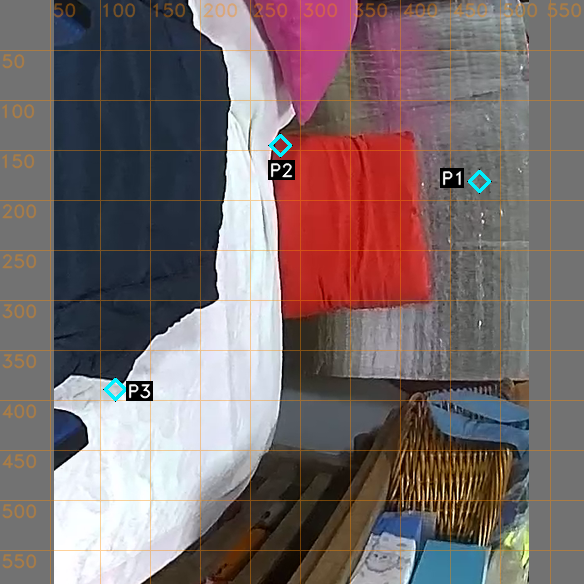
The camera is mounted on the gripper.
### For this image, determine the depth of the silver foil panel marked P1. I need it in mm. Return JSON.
{"value_mm": 1145}

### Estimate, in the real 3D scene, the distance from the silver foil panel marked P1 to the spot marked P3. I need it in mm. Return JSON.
{"value_mm": 952}

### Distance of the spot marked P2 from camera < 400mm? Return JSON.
{"value": false}

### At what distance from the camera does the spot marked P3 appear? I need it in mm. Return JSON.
{"value_mm": 564}

